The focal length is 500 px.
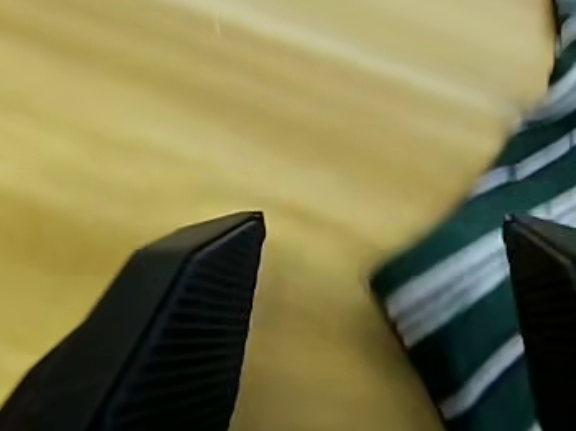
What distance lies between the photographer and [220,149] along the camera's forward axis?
131 millimetres

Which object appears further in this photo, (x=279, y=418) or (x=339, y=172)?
(x=339, y=172)

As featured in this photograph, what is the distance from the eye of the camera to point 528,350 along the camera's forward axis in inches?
3.26

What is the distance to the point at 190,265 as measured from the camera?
0.073 meters

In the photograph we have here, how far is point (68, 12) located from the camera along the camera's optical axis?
147 millimetres

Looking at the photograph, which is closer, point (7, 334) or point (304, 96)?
point (7, 334)

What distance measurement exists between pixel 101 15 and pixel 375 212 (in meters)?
0.096

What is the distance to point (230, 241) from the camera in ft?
0.281

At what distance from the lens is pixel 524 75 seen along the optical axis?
170 millimetres

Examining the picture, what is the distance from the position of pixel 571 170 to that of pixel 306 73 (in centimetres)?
8.8

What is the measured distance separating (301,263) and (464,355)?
0.043 metres

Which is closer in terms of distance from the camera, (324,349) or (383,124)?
(324,349)

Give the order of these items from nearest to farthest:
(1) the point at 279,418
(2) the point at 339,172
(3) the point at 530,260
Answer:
(3) the point at 530,260, (1) the point at 279,418, (2) the point at 339,172

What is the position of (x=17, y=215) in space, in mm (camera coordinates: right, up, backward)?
(-55, 0, -114)

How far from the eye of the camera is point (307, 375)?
106 mm

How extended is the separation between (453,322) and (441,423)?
21 mm

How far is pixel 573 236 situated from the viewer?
0.235 feet

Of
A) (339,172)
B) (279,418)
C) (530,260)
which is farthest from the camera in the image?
(339,172)

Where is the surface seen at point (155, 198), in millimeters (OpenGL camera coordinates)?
(-30, 4, -120)

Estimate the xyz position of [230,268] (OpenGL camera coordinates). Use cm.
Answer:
(-0.9, -0.9, -8.6)

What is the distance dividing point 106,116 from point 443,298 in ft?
0.306

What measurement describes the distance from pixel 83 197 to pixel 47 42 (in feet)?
0.164

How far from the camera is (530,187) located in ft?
0.456
